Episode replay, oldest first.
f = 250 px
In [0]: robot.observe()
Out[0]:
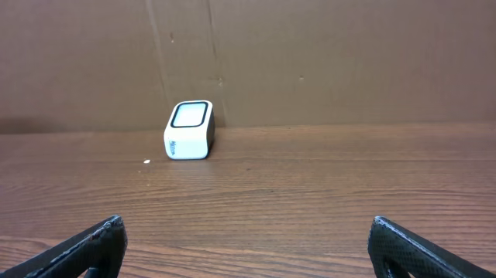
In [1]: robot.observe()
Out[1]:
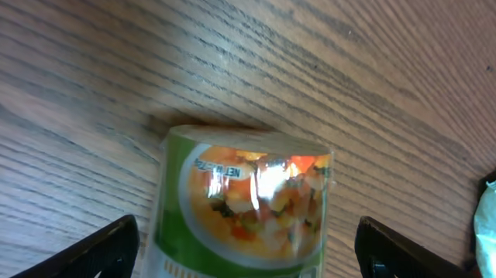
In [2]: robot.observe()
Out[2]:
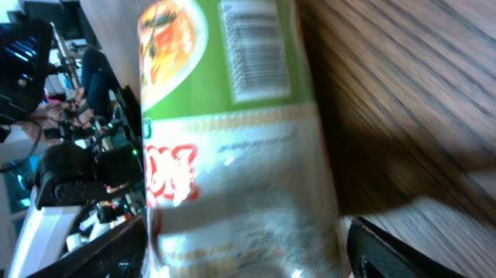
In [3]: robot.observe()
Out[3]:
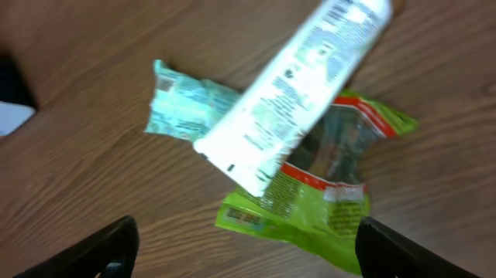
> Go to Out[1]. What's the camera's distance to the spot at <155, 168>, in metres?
About 0.137 metres
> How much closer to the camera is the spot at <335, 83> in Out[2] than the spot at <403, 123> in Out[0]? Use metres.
0.469 metres
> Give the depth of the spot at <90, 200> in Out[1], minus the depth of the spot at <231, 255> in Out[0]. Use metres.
-0.172 metres
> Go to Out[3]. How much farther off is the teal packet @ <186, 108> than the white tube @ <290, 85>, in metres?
About 0.049 metres
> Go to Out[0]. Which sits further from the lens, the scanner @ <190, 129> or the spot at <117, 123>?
The spot at <117, 123>
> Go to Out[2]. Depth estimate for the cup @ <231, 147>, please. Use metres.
About 0.088 metres
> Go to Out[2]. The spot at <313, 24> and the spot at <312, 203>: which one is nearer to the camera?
The spot at <312, 203>
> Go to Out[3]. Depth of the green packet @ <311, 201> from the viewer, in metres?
About 0.211 metres
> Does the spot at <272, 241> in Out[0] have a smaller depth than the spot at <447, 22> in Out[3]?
Nope
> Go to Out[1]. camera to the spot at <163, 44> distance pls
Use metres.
About 0.120 metres
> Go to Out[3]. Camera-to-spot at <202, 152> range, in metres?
About 0.226 metres
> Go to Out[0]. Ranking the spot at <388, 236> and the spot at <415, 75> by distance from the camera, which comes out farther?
The spot at <415, 75>
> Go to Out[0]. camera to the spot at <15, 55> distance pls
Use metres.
About 0.669 metres
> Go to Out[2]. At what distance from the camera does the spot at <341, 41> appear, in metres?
About 0.106 metres
